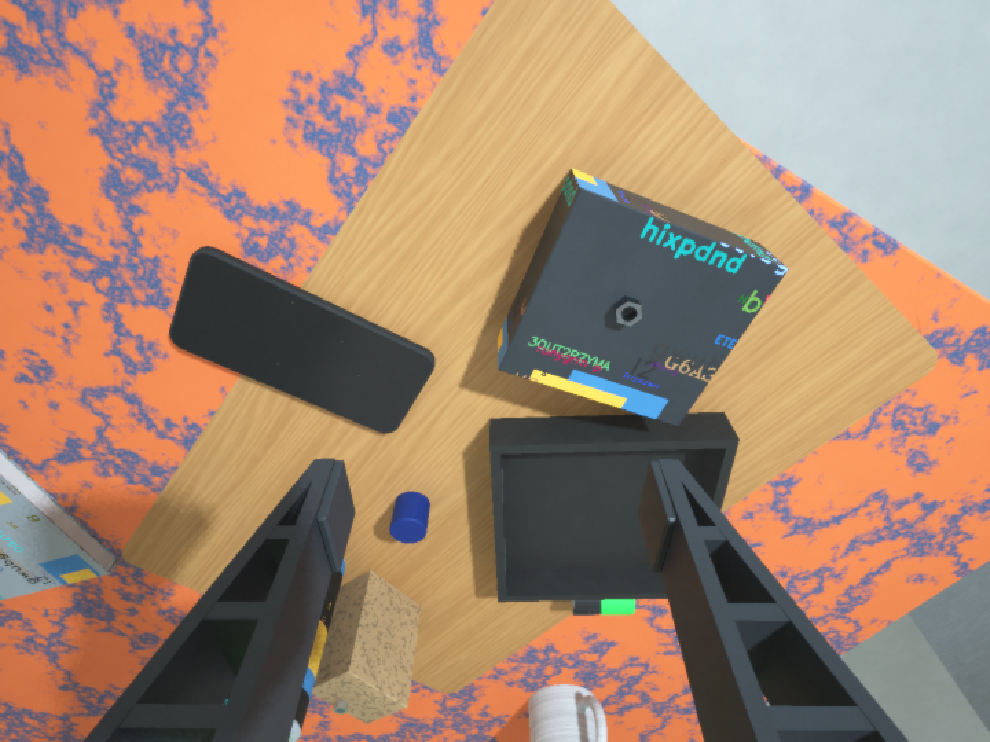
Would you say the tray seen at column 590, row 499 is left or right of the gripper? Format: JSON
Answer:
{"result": "right"}
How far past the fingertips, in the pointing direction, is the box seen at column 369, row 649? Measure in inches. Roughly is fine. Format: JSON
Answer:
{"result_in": 5}
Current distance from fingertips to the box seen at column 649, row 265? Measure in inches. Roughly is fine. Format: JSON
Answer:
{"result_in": 7}
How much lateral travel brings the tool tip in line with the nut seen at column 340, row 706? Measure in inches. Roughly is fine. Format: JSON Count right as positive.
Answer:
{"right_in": -5}
